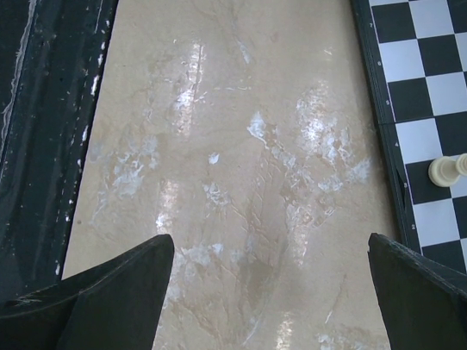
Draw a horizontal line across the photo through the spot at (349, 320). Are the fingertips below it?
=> nope
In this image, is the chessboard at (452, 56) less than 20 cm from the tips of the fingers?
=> nope
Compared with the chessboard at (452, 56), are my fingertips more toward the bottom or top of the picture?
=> bottom
